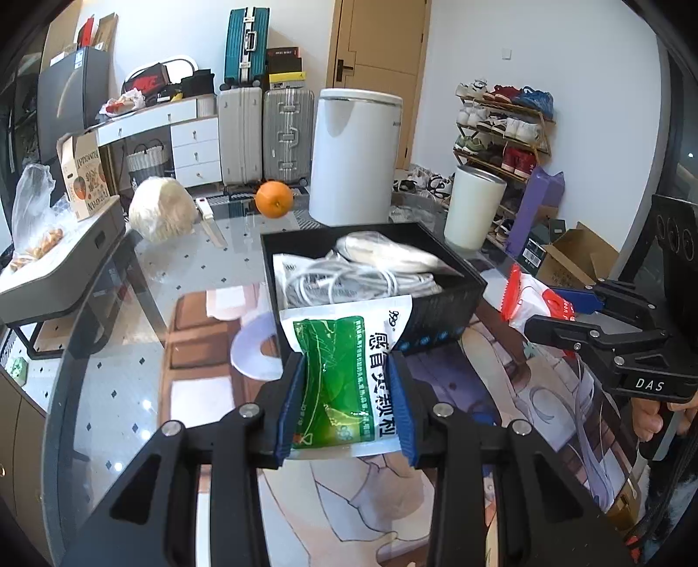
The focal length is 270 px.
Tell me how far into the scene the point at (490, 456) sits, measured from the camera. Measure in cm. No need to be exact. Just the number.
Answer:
6
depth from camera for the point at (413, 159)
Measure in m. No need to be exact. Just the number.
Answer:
2.47
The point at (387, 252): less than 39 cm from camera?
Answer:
Yes.
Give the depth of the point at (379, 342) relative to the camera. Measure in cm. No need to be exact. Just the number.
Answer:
12
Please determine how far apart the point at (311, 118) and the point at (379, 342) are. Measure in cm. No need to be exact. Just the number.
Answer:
188
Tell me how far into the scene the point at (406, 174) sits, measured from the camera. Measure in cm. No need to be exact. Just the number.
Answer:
234
